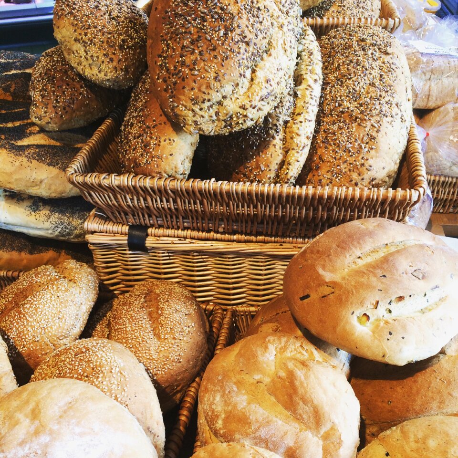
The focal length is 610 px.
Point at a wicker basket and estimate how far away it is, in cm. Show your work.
Location: (232, 196)
Edge pixels: (69, 179), (410, 207)
Span in pixels = √((410 - 69)² + (207 - 179)²) = 342 px
True span ≈ 45.0 cm
Depth = focal length · true span / span in pixels = 610 · 45.0 / 342 = 80.3 cm
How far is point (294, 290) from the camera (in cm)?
69.0
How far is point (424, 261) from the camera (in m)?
0.67
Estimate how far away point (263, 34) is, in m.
0.75
